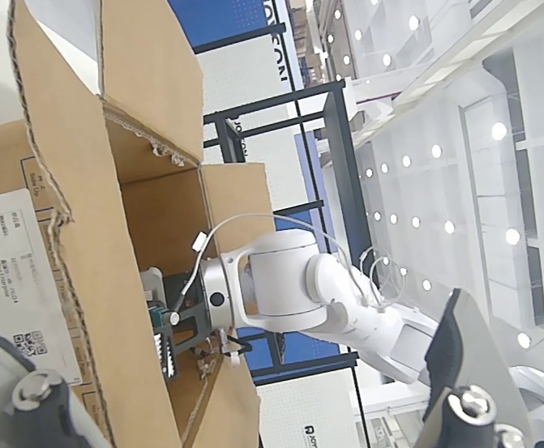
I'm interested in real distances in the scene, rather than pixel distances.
- Estimate the distance that separates the spot at pixel (480,138) and the spot at pixel (380,27).
- 8.0 feet
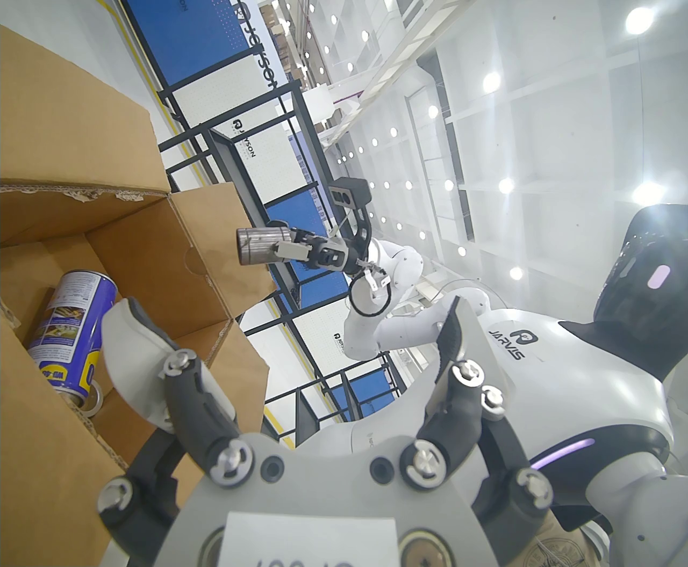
- Estimate the distance that separates the metal cylinder at (256,247) and the spot at pixel (112,431).
- 0.8 feet
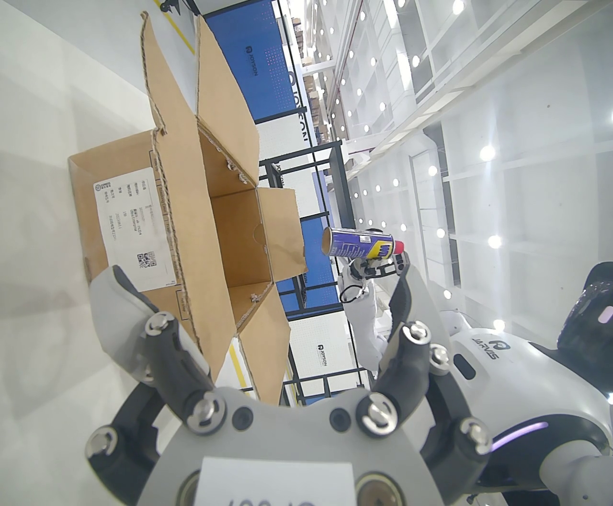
- Estimate the distance that separates the spot at pixel (91,272) and the box at (192,214).
- 0.6 feet
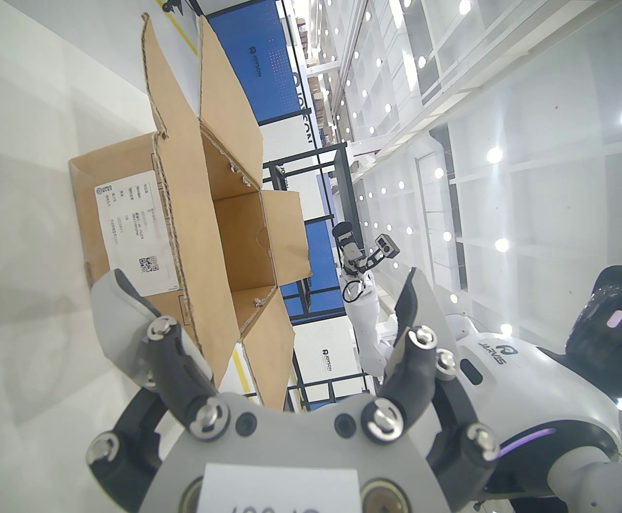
- Estimate the distance that separates the white label at (131,228) and the box at (194,232).
- 0.5 feet
